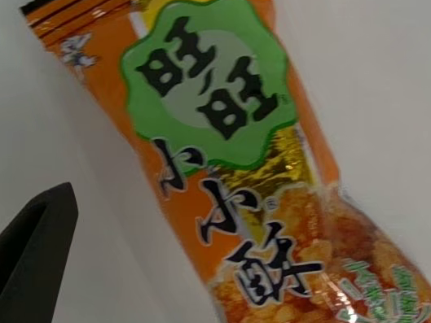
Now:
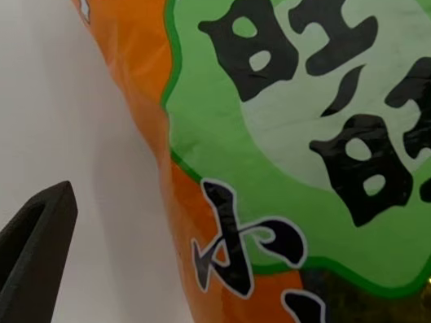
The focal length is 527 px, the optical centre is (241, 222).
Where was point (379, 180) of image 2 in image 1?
[231, 116]
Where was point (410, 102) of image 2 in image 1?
[238, 78]
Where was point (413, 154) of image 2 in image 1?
[244, 101]
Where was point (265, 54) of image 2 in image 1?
[168, 74]
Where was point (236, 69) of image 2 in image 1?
[156, 84]
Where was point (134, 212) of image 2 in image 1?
[128, 188]
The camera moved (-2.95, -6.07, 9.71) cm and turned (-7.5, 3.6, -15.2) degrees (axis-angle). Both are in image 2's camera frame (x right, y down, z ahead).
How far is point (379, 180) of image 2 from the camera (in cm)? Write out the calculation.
Same point in image 1: (231, 116)
Lens distortion: small
Without the rotation = (231, 116) rotated by (7.5, -3.6, 15.2) degrees = (236, 39)
Parallax in x = 236 - 379 = -143 px
Pixels from centre = 236 - 241 = -5 px
Depth = (focal length × move right - pixels from centre × move ahead) / parallax = (527 × (-2.95) - (-5) × 9.71) / (-143) = (-1554.65 - (-48.55)) / (-143) = -1506.1 / (-143) = 10.5 cm
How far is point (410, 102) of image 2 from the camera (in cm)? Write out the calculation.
Same point in image 1: (238, 78)
Lens distortion: small
Without the rotation = (238, 78) rotated by (7.5, -3.6, 15.2) degrees = (253, 2)
Parallax in x = 253 - 410 = -157 px
Pixels from centre = 253 - 241 = 12 px
Depth = (focal length × move right - pixels from centre × move ahead) / parallax = (527 × (-2.95) - 12 × 9.71) / (-157) = (-1554.65 - 116.52) / (-157) = -1671.17 / (-157) = 10.6 cm
